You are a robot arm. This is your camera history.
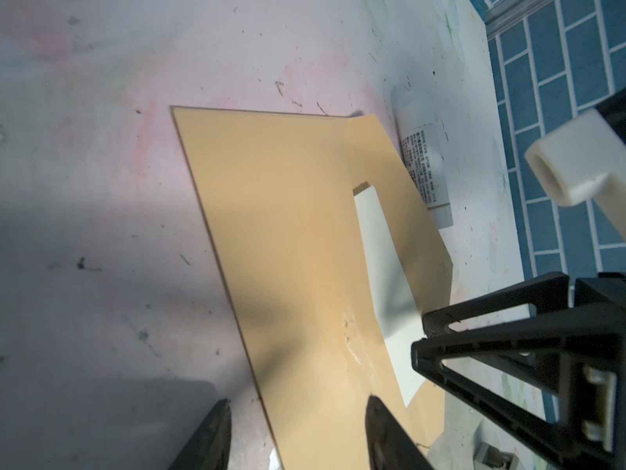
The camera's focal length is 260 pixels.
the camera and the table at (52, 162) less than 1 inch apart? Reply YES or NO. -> NO
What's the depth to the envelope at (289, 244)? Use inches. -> I'd say 5.0 inches.
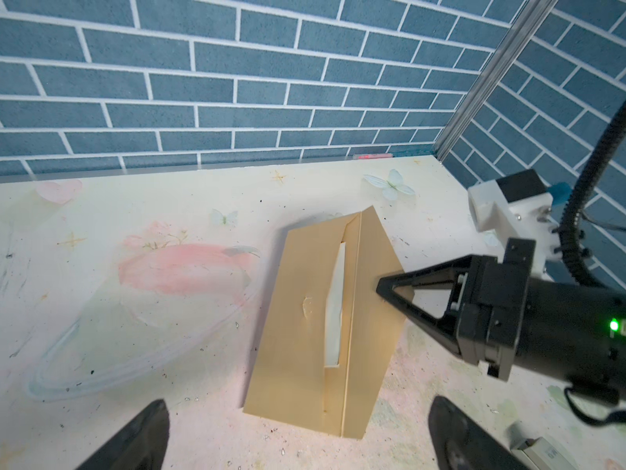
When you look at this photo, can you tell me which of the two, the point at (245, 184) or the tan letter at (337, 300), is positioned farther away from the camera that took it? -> It's the point at (245, 184).
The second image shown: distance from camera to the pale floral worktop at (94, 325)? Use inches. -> Roughly 10.7 inches from the viewpoint.
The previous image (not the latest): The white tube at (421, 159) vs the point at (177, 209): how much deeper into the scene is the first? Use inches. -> The white tube at (421, 159) is 4.4 inches farther back.
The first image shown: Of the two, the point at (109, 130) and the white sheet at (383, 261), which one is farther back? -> The white sheet at (383, 261) is the more distant one.
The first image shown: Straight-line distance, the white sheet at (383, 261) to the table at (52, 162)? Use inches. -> approx 6.5 inches
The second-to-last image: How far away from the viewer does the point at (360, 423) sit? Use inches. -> Its depth is about 5.4 inches.
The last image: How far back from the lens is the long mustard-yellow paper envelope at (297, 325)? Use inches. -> It's roughly 11.0 inches from the lens.
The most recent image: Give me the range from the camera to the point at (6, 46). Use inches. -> The depth is 11.6 inches.
